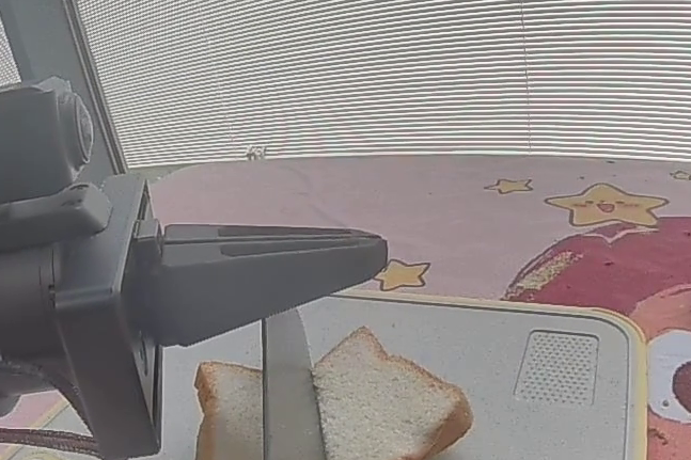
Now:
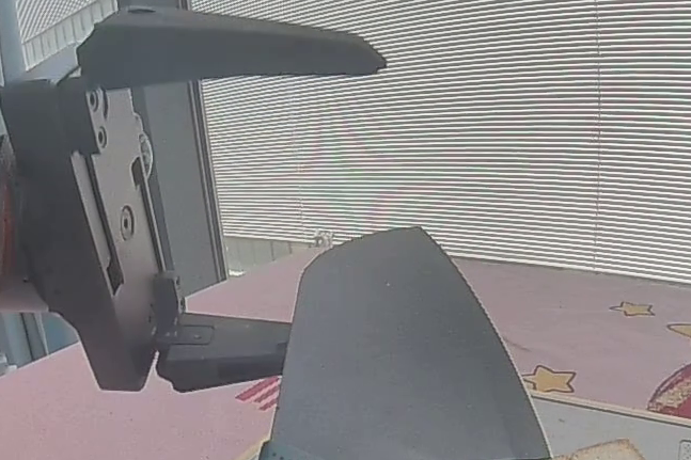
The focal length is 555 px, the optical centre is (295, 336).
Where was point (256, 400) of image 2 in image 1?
hidden
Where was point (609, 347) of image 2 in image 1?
[474, 231]
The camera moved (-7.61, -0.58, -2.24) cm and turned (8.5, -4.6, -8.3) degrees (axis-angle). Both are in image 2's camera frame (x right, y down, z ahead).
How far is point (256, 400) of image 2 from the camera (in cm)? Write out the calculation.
In image 1: hidden, so can't triangulate
Estimated depth ≈ 35.8 cm
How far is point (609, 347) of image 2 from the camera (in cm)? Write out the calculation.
In image 1: (474, 231)
Lens distortion: too large to triangulate
Estimated depth ≈ 37.0 cm
